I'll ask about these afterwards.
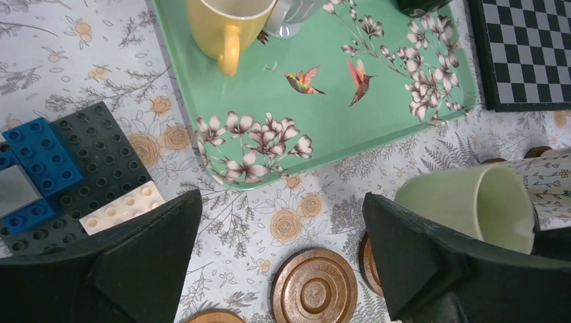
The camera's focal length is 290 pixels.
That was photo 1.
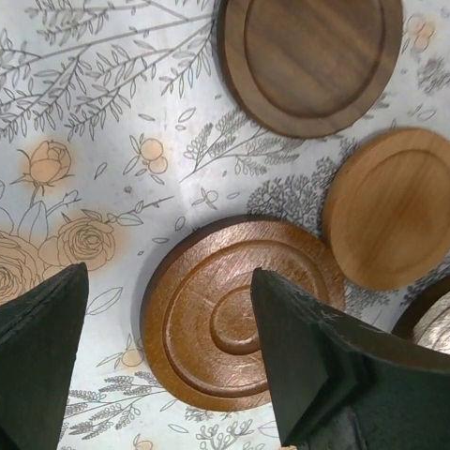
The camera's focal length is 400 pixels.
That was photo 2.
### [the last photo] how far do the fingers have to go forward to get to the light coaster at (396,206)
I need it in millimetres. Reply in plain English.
Around 65 mm forward.

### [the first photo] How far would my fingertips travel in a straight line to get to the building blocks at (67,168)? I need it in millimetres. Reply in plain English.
About 217 mm from the building blocks at (67,168).

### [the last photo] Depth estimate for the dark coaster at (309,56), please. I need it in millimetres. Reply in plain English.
Approximately 180 mm.

